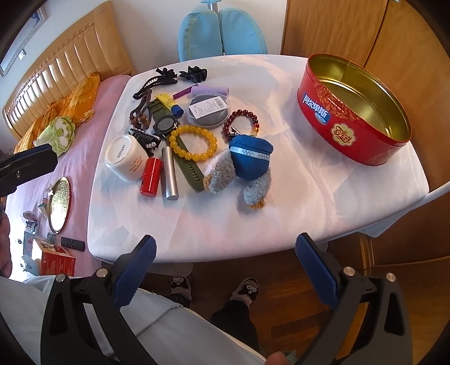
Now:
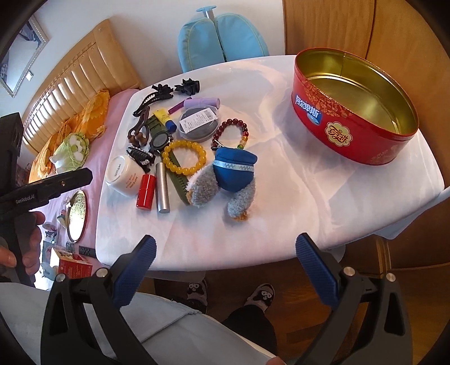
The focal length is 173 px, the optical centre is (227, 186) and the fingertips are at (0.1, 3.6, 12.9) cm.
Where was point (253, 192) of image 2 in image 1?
[269, 181]
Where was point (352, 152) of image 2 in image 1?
[353, 152]
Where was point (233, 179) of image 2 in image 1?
[252, 167]
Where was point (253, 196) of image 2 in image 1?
[269, 185]
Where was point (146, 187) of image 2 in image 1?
[151, 172]
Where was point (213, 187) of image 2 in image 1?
[231, 174]
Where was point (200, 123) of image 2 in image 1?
[211, 110]
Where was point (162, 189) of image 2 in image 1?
[170, 174]
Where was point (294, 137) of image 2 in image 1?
[301, 133]
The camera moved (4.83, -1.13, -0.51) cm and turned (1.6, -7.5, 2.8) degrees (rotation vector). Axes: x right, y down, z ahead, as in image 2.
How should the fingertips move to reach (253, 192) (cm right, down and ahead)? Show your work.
Same point in image 1: (269, 181)
Lens distortion: small
Without the rotation = (269, 181) rotated by (-1.6, 7.5, -2.8) degrees = (294, 183)
Disparity in x = 294 - 253 = 41 px
Pixels from centre = 294 - 227 = 67 px
Depth = (focal length * move right - pixels from centre * move ahead) / disparity = (173 * 4.83 - 67 * (-0.51)) / 41 = (835.59 - (-34.17)) / 41 = 869.76 / 41 = 21.2 cm
Right of the camera = (x - centre x) * depth / focal length = (253 - 227) * 21.2 / 173 = 3.2 cm
Down from the camera = (y - centre y) * depth / focal length = (192 - 186) * 21.2 / 173 = 0.7 cm
Offset = (right, down, depth) - fingertips = (3.2, 0.7, 21.2) - (0.1, 3.6, 12.9) = (3.1, -2.9, 8.3) cm
Between the fingers? no
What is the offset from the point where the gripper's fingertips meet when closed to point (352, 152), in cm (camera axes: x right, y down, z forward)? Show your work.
Same point in image 1: (353, 152)
Lens distortion: too large to triangulate
Depth ≈ 20.7 cm
Right of the camera ≈ 19.0 cm
Down from the camera ≈ -5.2 cm
Offset = (right, down, depth) - fingertips = (19.0, -5.2, 20.7) - (0.1, 3.6, 12.9) = (18.9, -8.8, 7.8) cm
Between the fingers? no
